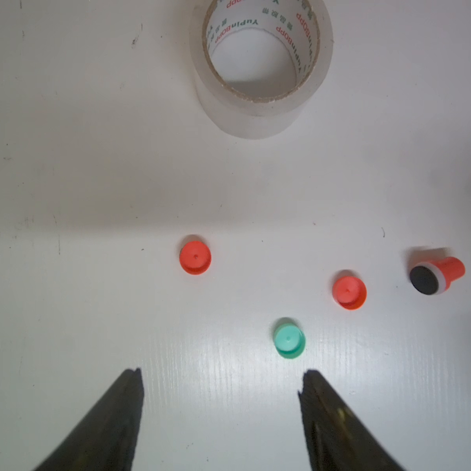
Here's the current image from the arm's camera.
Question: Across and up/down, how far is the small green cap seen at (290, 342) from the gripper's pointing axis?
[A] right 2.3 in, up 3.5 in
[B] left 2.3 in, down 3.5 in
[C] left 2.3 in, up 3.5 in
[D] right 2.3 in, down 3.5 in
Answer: [D] right 2.3 in, down 3.5 in

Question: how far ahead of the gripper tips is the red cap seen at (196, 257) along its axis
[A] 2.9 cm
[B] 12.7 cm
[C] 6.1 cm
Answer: [B] 12.7 cm

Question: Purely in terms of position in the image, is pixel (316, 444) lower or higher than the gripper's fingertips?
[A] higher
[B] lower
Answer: [B] lower

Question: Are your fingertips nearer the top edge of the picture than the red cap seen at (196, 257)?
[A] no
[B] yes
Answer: [A] no

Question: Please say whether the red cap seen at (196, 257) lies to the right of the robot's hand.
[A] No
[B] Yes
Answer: [A] No

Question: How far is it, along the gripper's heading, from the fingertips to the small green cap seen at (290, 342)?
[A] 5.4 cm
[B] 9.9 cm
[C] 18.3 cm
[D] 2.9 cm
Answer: [B] 9.9 cm

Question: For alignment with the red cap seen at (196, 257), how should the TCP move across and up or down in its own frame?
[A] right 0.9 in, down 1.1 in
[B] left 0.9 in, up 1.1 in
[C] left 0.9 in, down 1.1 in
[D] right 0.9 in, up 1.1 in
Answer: [C] left 0.9 in, down 1.1 in

